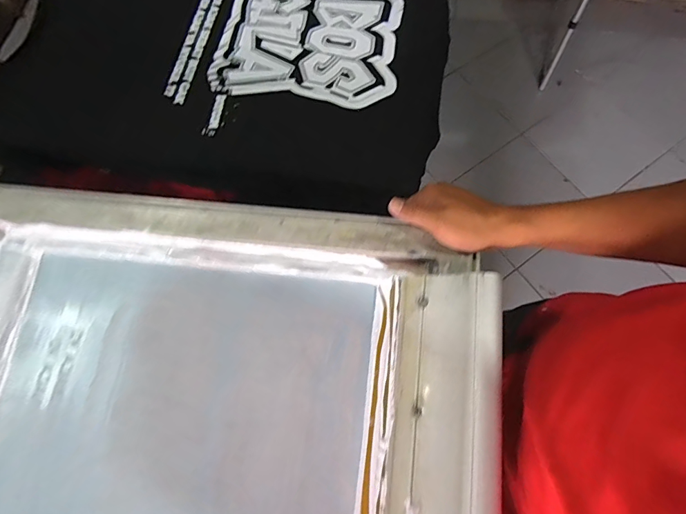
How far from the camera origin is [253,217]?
450 mm

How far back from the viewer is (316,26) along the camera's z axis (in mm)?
637

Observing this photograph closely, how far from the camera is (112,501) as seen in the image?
406 millimetres

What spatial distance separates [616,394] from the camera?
0.901 ft

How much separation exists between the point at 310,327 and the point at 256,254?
9.9 cm

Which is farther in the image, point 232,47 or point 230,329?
point 232,47

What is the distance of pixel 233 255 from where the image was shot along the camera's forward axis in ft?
1.518

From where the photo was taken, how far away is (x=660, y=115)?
1606 mm

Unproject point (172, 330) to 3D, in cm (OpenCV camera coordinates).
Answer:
(-17.3, 7.5, 44.8)

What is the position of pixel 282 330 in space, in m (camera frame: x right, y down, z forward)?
(-0.061, 0.077, 0.444)

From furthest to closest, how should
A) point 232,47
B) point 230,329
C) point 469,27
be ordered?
point 469,27, point 232,47, point 230,329

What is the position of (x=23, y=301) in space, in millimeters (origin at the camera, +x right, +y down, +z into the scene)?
(-334, 46, 476)

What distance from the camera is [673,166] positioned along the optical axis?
4.805 ft

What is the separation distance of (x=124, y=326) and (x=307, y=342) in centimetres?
19.3

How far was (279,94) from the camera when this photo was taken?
60.1 centimetres

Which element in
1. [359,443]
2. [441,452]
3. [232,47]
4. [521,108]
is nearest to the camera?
[441,452]

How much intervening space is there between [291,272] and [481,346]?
0.692ft

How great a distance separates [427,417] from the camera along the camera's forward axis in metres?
0.359

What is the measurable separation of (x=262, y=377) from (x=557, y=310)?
0.360 metres

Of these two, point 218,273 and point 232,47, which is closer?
point 218,273

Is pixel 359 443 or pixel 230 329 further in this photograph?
pixel 230 329

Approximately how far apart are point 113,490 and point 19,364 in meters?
0.161

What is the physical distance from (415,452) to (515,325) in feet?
0.942
